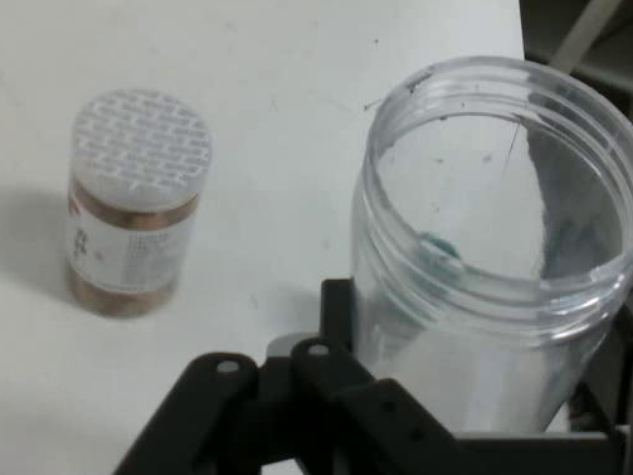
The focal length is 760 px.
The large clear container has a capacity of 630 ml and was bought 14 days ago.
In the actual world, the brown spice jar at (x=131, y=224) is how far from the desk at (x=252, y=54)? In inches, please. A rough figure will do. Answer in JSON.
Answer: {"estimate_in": 10}
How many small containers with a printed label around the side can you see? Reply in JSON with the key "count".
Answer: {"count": 1}
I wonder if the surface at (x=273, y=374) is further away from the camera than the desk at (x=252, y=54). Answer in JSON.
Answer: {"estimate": false}
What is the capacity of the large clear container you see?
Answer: The large clear container has a capacity of 630 ml.
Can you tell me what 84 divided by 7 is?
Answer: 84 divided by 7 is 12.
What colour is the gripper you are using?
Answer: The gripper is black.
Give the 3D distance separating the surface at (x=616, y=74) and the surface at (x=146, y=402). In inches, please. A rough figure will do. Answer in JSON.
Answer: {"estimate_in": 42}
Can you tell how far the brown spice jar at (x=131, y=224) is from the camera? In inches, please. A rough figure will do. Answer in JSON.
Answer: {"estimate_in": 14}
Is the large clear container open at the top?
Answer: Yes, it's open.
